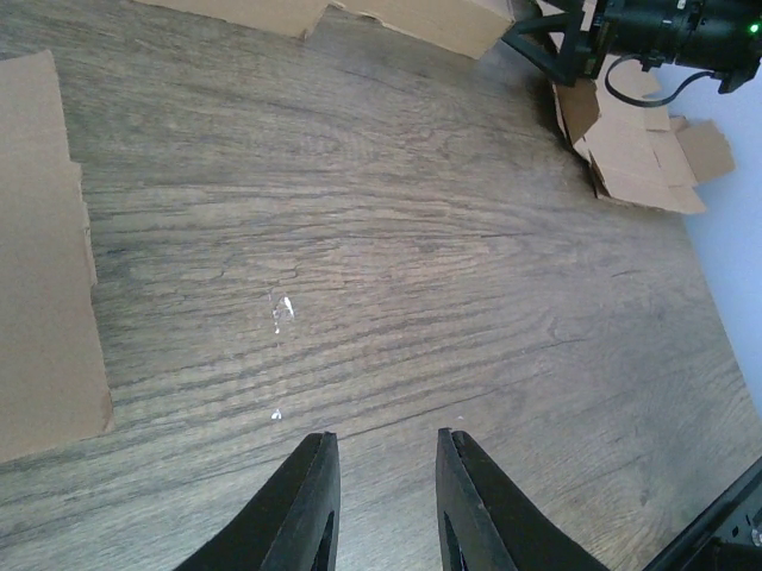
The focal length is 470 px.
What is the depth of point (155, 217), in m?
0.250
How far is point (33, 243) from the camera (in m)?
0.192
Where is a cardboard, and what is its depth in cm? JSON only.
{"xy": [54, 389], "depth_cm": 18.2}
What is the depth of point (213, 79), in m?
0.296
